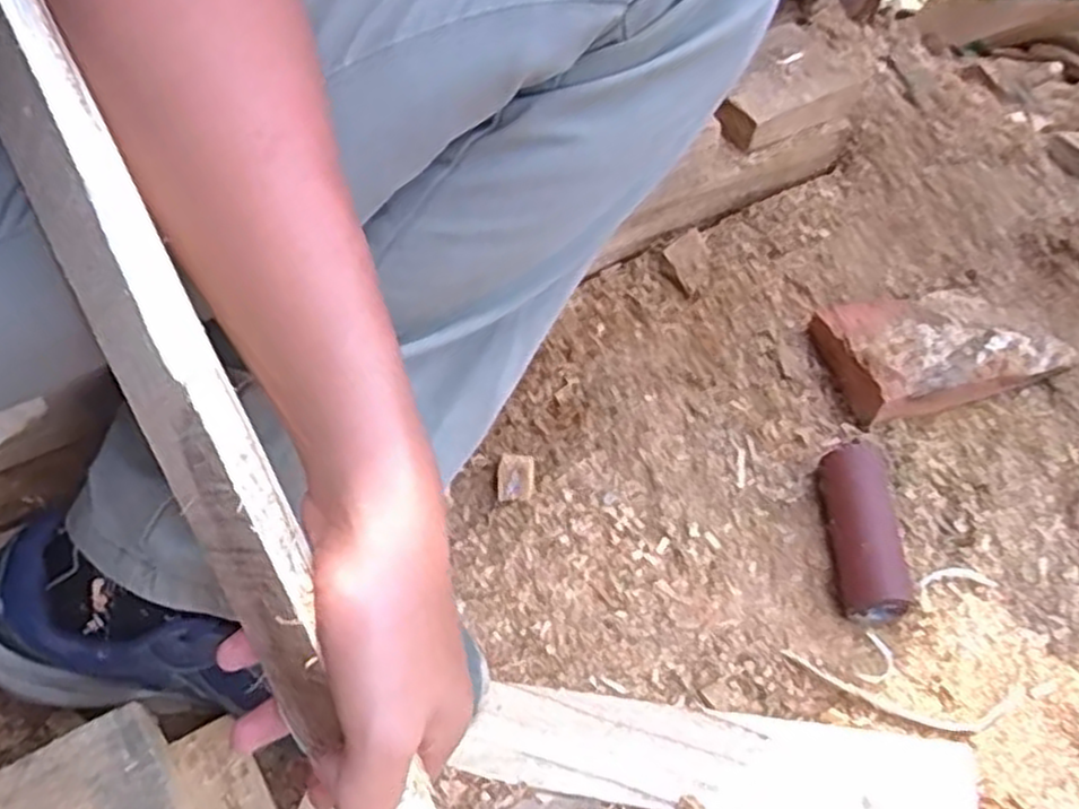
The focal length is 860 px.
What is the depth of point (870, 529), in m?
0.525
